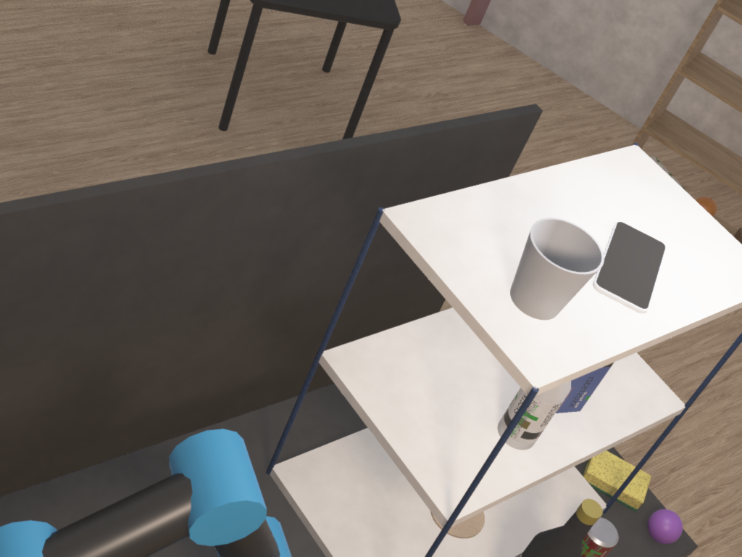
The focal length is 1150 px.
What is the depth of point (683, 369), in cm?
327.0
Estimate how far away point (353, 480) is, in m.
1.794
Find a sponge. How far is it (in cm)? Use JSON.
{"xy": [613, 476], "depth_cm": 195.6}
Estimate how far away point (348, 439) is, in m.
1.848
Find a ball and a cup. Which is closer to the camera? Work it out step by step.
Ball: pixel (664, 526), depth: about 188.8 cm
Cup: pixel (548, 281), depth: about 130.3 cm
Comparison: 130.3 < 188.8
Answer: cup
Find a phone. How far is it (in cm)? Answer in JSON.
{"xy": [630, 267], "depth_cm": 147.1}
